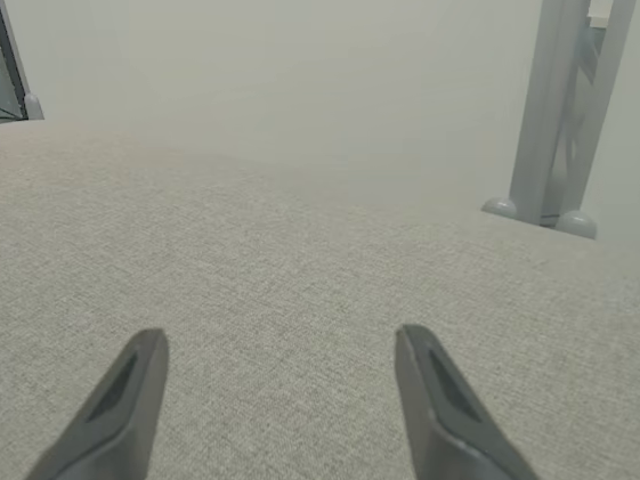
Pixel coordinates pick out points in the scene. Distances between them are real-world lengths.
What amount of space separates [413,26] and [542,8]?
127 mm

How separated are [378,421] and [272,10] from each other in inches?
25.19

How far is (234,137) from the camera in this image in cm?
84.2

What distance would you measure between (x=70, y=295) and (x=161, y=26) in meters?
0.701

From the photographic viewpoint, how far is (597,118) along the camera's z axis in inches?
22.10

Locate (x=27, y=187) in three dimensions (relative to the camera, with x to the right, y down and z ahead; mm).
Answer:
(-190, -35, 357)

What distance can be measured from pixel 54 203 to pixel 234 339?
18.5cm

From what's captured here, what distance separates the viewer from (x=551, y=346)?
0.681 ft

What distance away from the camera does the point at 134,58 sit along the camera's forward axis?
90.3 cm

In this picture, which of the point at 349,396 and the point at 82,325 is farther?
the point at 82,325

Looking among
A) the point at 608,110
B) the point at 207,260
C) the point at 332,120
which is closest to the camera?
the point at 207,260

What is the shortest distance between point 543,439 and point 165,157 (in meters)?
0.326

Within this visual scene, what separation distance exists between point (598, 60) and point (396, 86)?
7.94 inches

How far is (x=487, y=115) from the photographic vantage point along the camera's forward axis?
1.995ft

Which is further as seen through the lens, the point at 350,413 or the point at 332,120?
the point at 332,120

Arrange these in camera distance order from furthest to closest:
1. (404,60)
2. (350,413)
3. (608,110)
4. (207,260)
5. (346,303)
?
1. (404,60)
2. (608,110)
3. (207,260)
4. (346,303)
5. (350,413)

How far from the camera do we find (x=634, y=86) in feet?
1.744

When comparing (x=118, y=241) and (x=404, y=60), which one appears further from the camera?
(x=404, y=60)

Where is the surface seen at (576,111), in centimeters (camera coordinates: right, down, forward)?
(24.4, -12.2, 57.0)

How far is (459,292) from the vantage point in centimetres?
24.1

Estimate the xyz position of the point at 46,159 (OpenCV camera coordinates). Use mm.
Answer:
(-204, -61, 411)

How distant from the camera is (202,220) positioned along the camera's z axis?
305 millimetres

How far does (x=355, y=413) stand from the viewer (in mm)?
175
